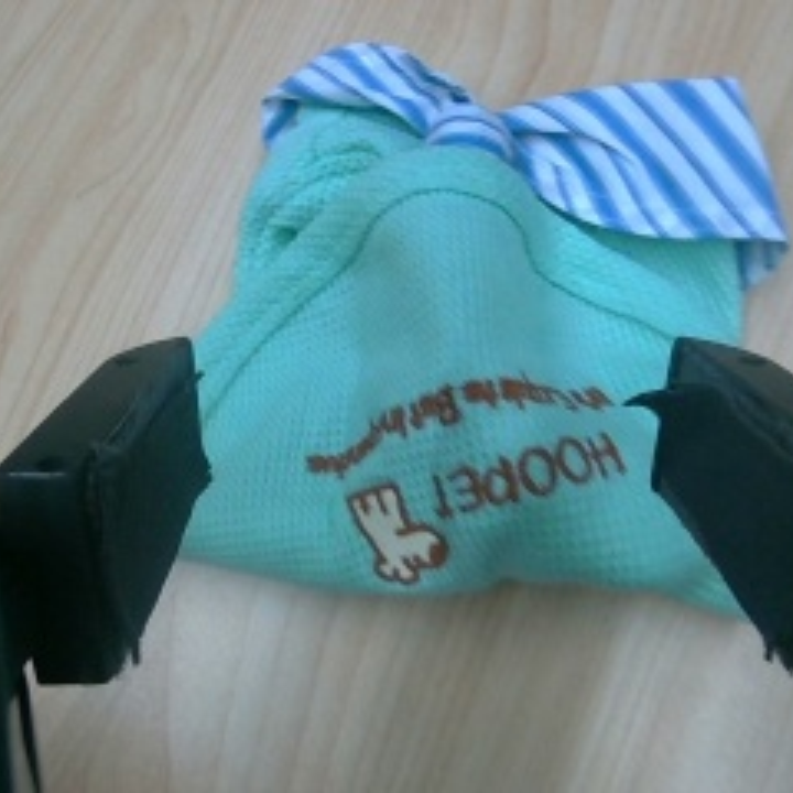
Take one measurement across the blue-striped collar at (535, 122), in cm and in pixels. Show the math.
Actual span ≈ 12.7 cm
Opposite edges: (317, 58), (773, 193)
Span in the image = √((773 - 317)² + (193 - 58)²) = 476 px
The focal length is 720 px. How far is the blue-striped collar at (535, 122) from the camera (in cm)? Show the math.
Depth = focal length · actual span / span in the image = 720 · 12.7 / 476 = 19.2 cm
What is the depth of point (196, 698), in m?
0.187
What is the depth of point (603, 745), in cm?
16.7
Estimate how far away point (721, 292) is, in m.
0.180
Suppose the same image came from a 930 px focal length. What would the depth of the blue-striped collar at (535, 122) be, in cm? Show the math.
Depth = focal length · actual span / span in the image = 930 · 12.7 / 476 = 24.8 cm
